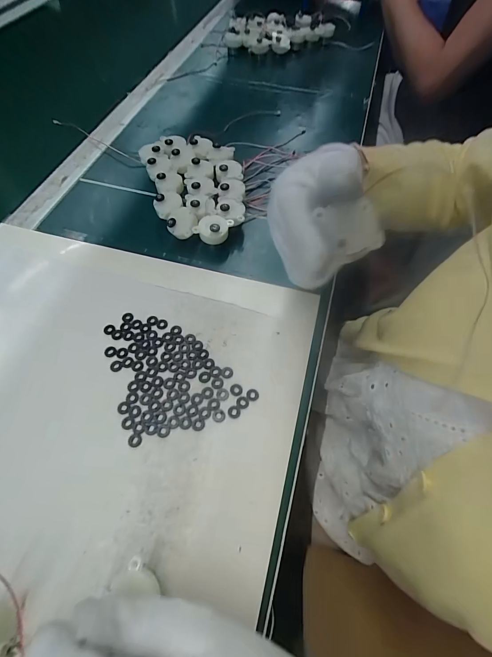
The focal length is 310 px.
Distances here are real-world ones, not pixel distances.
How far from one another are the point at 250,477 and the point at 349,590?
0.647ft

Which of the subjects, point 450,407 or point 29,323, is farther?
point 29,323

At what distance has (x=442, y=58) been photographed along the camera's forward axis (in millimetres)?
570

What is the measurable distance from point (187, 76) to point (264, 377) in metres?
0.54

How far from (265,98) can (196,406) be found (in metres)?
0.50

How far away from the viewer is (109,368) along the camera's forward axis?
0.27 m

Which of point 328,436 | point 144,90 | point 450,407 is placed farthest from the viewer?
point 144,90

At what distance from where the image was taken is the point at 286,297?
1.019ft

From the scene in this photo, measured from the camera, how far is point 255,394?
0.26 metres

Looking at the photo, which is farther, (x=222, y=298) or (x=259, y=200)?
(x=259, y=200)

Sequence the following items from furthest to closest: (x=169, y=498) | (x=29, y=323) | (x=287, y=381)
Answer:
(x=29, y=323) → (x=287, y=381) → (x=169, y=498)

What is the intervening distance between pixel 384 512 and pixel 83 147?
21.97 inches

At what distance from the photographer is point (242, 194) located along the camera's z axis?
347mm

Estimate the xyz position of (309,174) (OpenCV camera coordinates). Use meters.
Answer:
(0.043, -0.105, 0.207)

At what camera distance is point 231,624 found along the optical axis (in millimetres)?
167

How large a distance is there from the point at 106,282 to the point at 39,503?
0.657 ft

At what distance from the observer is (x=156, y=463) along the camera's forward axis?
0.24 meters

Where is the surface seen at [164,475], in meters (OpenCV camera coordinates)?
(-0.063, 0.112, 0.234)

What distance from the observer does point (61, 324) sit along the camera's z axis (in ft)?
0.97

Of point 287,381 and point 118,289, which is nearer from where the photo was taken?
point 287,381

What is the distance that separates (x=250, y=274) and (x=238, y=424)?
15.9 centimetres

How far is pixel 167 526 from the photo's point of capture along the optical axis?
21.7 cm

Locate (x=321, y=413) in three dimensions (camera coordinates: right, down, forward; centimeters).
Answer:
(8.9, 10.0, 36.0)
